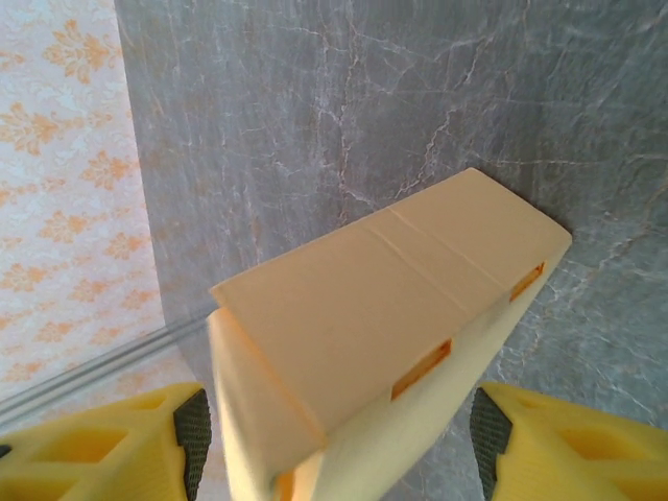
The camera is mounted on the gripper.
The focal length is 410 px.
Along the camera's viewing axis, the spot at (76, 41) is 37.5 cm out.
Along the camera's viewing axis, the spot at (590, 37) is 10.4 cm out.
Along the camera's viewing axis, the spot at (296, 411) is 7.6 cm out.
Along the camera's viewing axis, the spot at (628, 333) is 12.3 cm out.
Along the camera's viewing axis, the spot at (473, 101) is 13.5 cm out.
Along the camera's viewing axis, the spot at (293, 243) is 26.6 cm out.
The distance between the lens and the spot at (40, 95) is 38.7 cm.
